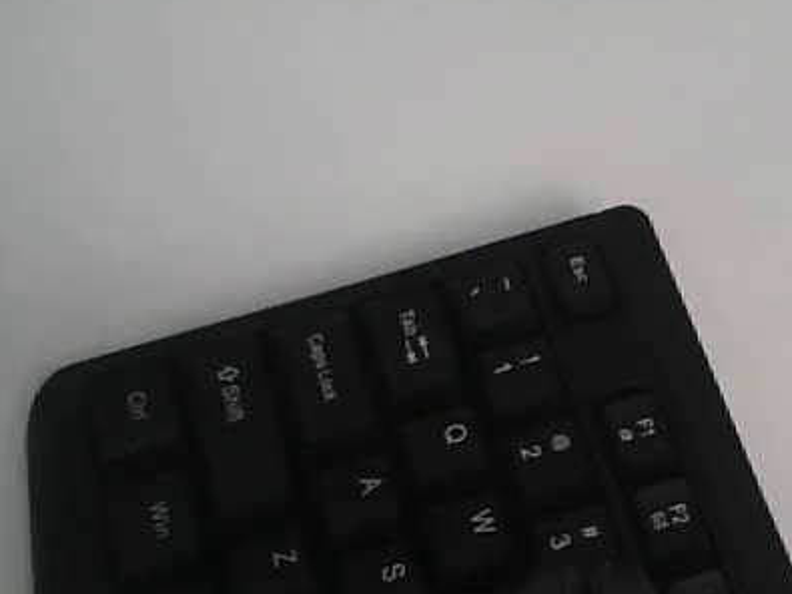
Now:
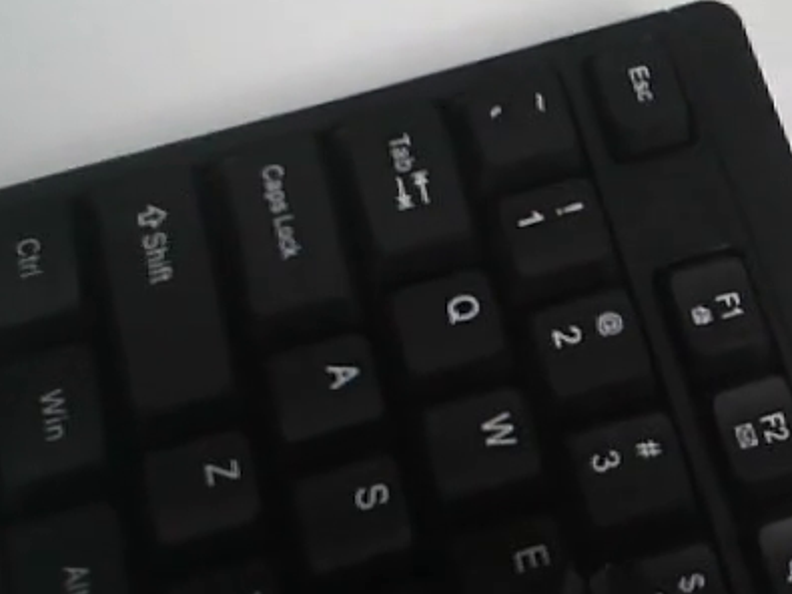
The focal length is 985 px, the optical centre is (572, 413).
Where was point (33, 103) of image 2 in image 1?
[125, 284]
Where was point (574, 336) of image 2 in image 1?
[536, 452]
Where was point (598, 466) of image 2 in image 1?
[555, 545]
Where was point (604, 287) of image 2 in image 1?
[557, 416]
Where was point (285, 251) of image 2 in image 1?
[326, 396]
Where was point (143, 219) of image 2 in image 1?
[221, 375]
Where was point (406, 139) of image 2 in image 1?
[411, 312]
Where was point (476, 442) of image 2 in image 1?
[467, 530]
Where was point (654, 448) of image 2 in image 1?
[594, 531]
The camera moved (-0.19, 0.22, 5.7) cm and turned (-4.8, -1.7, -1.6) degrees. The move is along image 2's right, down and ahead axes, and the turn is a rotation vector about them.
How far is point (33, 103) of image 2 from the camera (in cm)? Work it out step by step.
Same point in image 1: (125, 284)
Lens distortion: small
Without the rotation = (125, 284) rotated by (4.8, 1.7, 1.6) degrees = (158, 189)
Shift in x = 158 - 33 = 125 px
Pixels from centre = 158 - 572 = -414 px
Depth = (focal length * move right - pixels from centre * move ahead) / shift = (985 * (-0.19) - (-414) * 5.7) / 125 = (-187.15 - (-2359.8)) / 125 = 2172.65 / 125 = 17.4 cm
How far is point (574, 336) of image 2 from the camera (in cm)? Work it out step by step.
Same point in image 1: (536, 452)
Lens distortion: small
Without the rotation = (536, 452) rotated by (4.8, 1.7, 1.6) degrees = (565, 369)
Shift in y = 369 - 336 = 33 px
Pixels from centre = 369 - 413 = -44 px
Depth = (focal length * move down - pixels from centre * move ahead) / shift = (985 * 0.22 - (-44) * 5.7) / 33 = (216.7 - (-250.8)) / 33 = 467.5 / 33 = 14.2 cm
